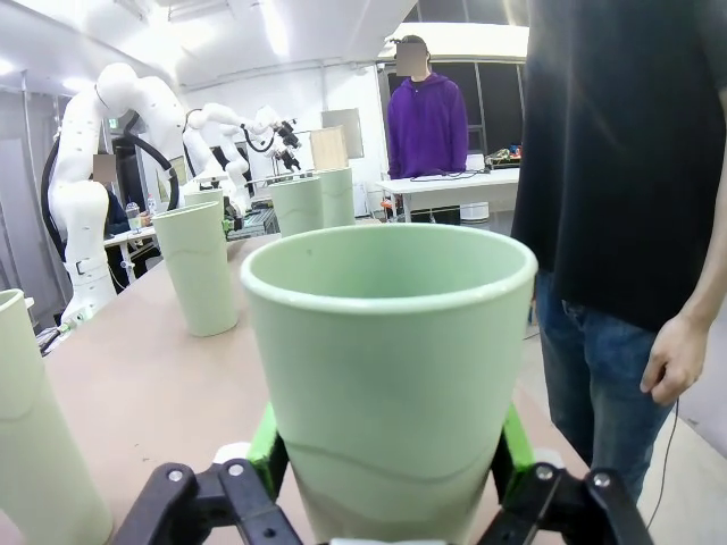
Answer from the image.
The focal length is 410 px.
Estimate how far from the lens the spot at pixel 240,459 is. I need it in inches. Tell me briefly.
Maybe 3.8 inches.

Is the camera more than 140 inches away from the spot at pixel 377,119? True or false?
true

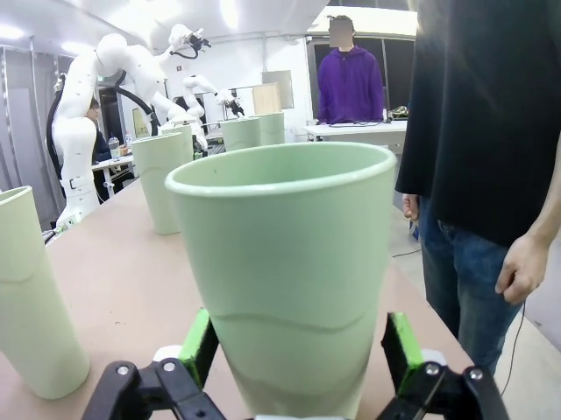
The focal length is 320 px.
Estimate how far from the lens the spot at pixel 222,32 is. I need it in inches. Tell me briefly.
Maybe 193.0 inches.

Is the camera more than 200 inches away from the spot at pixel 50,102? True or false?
false

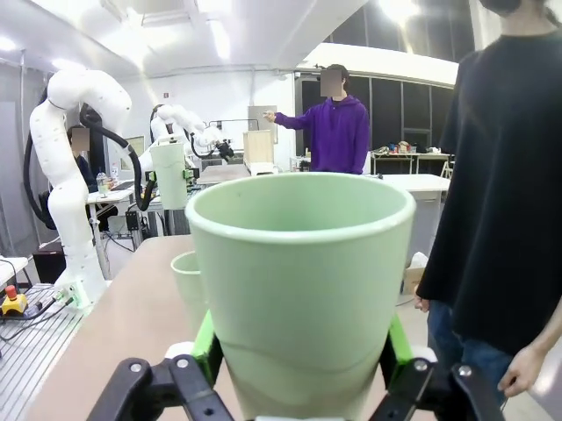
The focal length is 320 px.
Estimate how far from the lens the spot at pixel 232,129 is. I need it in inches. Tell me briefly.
Maybe 228.4 inches.

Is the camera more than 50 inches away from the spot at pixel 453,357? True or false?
false

